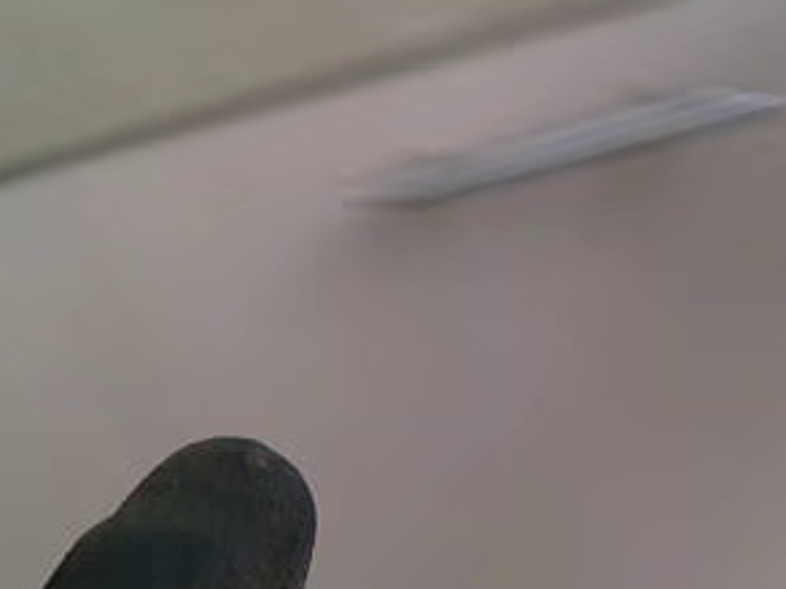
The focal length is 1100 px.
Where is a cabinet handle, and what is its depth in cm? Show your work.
Location: (488, 168)
Opposite edges: (357, 201), (760, 93)
Apparent size = sqrt((760 - 357)^2 + (201 - 93)^2) = 417 px
True size ≈ 16.2 cm
Distance from the camera = focal length * true size / apparent size = 1100 * 16.2 / 417 = 42.7 cm
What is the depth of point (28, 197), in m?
0.38
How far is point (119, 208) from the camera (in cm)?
39.3
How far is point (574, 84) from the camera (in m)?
0.41
